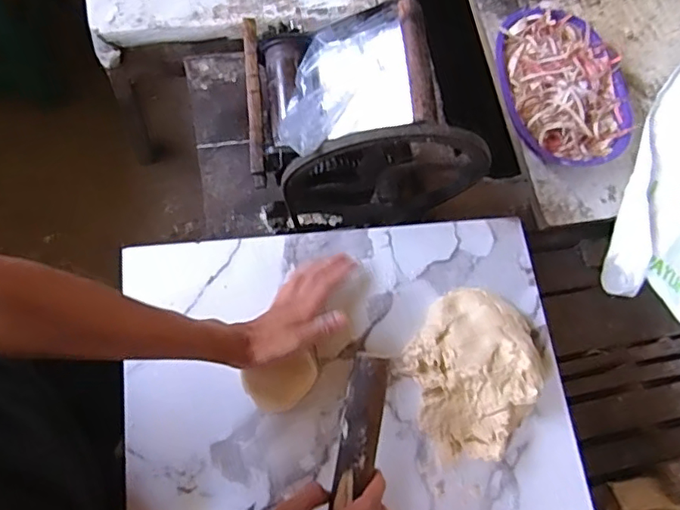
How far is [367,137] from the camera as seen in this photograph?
0.594 m

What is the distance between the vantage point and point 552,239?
1.185m

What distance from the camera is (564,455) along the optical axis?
2.159ft

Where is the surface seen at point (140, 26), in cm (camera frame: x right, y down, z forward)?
(-36.4, -41.6, 98.6)

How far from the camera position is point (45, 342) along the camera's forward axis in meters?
0.395

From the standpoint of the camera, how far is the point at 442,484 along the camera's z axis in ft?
2.067

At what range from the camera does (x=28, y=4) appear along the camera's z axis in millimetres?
1478

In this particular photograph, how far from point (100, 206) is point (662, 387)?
1435 mm

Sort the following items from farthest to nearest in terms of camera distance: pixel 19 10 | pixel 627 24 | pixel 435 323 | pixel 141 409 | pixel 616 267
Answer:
pixel 19 10, pixel 627 24, pixel 616 267, pixel 435 323, pixel 141 409

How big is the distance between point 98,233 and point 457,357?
126.1 cm

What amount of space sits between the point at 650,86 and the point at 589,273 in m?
0.381

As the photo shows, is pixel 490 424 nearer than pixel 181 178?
Yes

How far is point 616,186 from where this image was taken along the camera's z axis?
1.021m

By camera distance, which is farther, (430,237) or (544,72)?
(544,72)

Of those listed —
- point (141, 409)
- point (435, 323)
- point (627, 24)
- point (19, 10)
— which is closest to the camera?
point (141, 409)

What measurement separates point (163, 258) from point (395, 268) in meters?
0.278

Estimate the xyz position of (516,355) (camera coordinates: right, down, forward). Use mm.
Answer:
(193, 110, 637)

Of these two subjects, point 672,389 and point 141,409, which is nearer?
point 141,409

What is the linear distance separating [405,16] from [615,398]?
32.95 inches

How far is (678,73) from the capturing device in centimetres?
96.5

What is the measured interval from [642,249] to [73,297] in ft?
2.799

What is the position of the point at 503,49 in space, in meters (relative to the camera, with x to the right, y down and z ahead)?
(0.288, -0.364, 0.998)

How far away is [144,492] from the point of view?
57.0cm
